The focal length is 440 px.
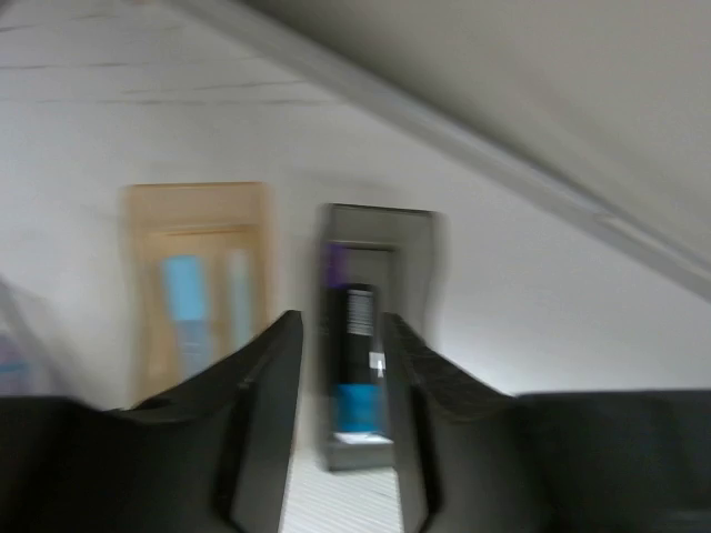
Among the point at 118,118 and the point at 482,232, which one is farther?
the point at 482,232

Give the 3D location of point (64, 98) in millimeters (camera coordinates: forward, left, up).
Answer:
(309, 211, 126)

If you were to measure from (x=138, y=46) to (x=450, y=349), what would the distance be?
0.338 m

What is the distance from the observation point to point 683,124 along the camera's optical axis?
30.5 centimetres

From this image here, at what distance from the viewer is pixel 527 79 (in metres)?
0.331

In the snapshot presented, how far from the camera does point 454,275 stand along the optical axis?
0.357 metres

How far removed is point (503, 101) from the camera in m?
0.362

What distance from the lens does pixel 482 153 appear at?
399mm

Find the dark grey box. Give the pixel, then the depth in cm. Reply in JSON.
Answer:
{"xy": [413, 267], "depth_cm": 34.0}

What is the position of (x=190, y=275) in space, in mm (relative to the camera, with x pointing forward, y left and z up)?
(301, 117, -2)

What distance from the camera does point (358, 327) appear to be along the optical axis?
310mm

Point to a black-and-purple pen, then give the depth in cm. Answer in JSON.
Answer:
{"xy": [337, 269], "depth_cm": 30.6}

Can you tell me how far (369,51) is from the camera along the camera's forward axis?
0.383m

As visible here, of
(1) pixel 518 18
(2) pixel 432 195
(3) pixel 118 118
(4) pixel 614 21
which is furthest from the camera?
(2) pixel 432 195

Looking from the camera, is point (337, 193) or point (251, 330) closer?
point (251, 330)

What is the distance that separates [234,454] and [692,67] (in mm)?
336

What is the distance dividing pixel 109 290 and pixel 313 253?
0.466 feet

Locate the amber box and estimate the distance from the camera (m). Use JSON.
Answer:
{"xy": [138, 278], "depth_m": 0.296}

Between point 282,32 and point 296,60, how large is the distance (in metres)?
0.041

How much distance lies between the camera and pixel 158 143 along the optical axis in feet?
1.048
